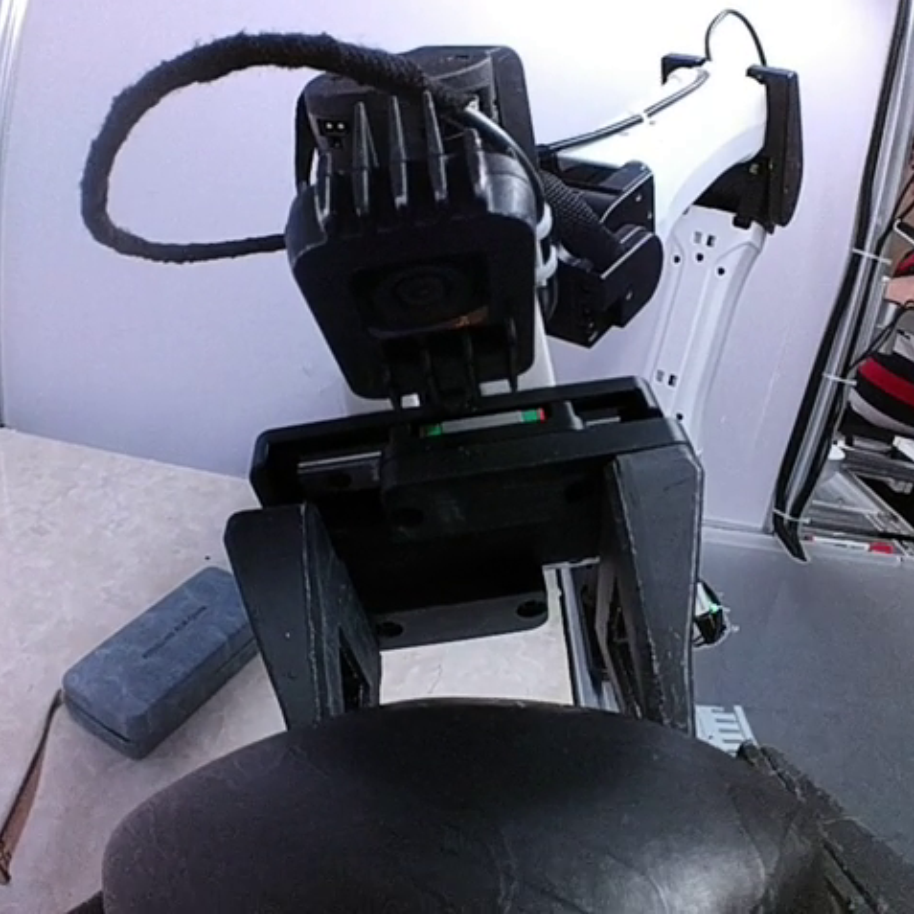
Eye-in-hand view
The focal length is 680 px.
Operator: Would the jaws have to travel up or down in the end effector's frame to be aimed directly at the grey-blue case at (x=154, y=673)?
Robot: down
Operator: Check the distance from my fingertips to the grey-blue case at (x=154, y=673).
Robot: around 339 millimetres
